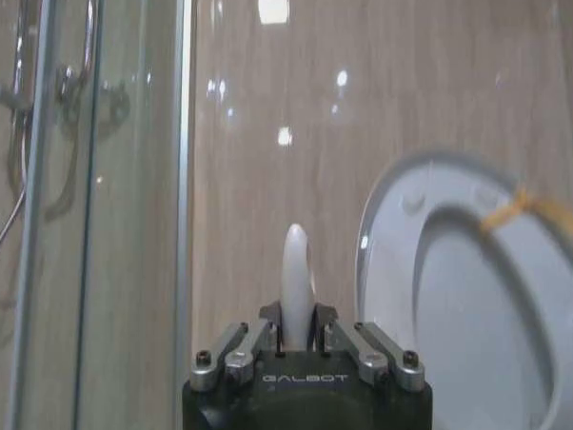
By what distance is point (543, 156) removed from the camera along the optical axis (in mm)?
861

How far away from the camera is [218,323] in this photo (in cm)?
82.4

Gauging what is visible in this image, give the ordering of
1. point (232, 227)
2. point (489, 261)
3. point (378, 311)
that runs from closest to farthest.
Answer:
point (378, 311) < point (489, 261) < point (232, 227)

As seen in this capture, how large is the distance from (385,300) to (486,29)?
811 mm

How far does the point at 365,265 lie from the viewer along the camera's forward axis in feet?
1.778

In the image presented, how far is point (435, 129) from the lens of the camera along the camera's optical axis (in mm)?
895

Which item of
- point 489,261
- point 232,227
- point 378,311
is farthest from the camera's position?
point 232,227

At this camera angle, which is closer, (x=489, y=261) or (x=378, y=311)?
(x=378, y=311)

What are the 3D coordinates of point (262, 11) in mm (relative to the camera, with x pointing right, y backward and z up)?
(-80, -976, 482)

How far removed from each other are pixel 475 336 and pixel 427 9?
0.770 meters

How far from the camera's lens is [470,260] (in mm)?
572

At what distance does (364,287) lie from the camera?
1.723 ft

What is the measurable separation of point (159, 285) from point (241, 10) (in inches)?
26.75

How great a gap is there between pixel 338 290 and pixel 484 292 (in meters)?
0.362

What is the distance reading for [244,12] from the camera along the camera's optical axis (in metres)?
0.974

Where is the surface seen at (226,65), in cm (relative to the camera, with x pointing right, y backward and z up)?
(-19.1, -95.7, 34.9)

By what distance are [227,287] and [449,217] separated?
56.0cm

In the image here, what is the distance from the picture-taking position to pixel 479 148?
2.866 feet

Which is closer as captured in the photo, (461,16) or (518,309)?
(518,309)

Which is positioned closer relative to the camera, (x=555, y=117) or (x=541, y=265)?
(x=541, y=265)

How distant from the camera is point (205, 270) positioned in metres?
0.856

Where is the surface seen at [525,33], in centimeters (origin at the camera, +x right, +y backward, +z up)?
(72.1, -92.9, 41.0)

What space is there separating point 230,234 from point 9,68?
76.2 centimetres
